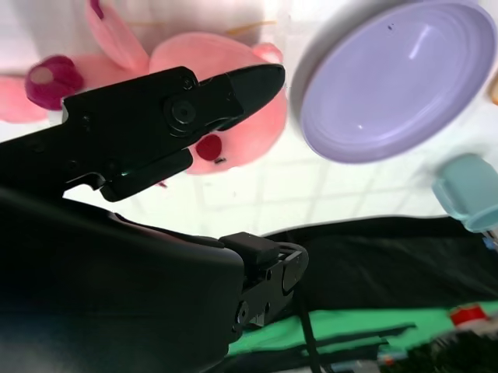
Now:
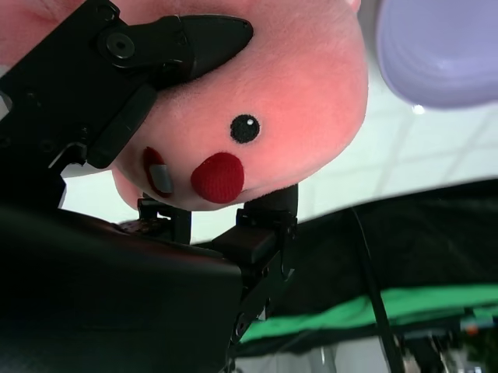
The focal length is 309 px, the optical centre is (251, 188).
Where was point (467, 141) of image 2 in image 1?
[366, 186]
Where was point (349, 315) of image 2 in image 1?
[282, 334]
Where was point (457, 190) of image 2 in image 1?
[373, 231]
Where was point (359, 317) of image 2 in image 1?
[291, 337]
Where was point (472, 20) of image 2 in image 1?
[355, 113]
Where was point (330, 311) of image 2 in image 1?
[266, 330]
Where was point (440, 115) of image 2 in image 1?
[345, 166]
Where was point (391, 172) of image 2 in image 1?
[316, 205]
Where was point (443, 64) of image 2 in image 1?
[342, 135]
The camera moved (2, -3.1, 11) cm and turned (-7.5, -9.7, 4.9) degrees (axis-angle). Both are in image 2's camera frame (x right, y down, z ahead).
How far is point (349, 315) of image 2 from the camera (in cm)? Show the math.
In image 1: (282, 334)
Lens distortion: small
Without the rotation = (282, 334) rotated by (7.5, 9.7, -4.9) degrees = (344, 286)
Shift in y = 286 - 315 = -29 px
Pixels from centre = 286 - 188 = 98 px
Depth = (focal length × move down - pixels from centre × move ahead) / shift = (309 × (-3.1) - 98 × 11) / (-29) = (-957.9 - 1078) / (-29) = -2035.9 / (-29) = 70.2 cm
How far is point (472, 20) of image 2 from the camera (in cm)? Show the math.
In image 1: (355, 113)
Lens distortion: small
Without the rotation = (355, 113) rotated by (7.5, 9.7, -4.9) degrees = (414, 48)
Shift in x = 414 - 472 = -58 px
Pixels from centre = 414 - 251 = 163 px
Depth = (focal length × move right - pixels from centre × move ahead) / shift = (309 × 2 - 163 × 11) / (-58) = (618 - 1793) / (-58) = -1175 / (-58) = 20.3 cm
